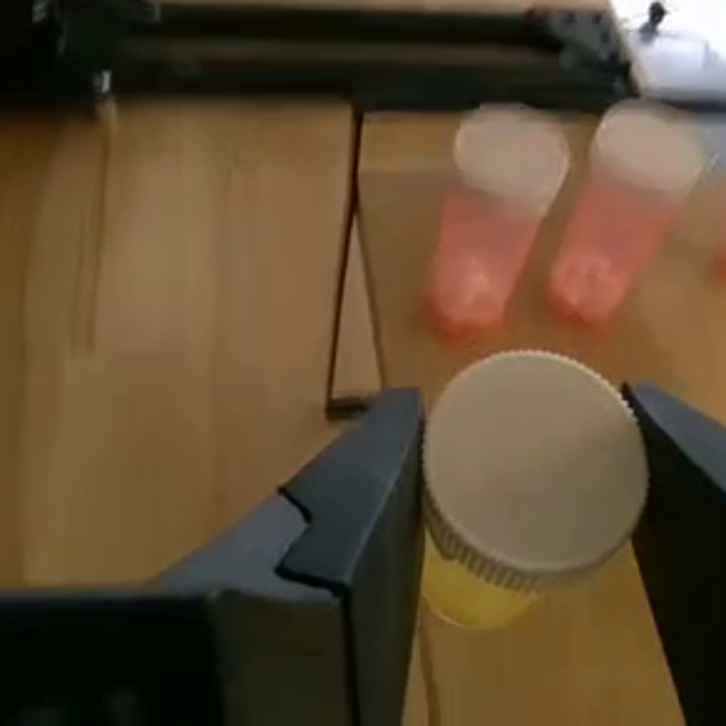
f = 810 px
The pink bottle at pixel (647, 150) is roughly 1 in across.
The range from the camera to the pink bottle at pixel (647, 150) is 7 in.
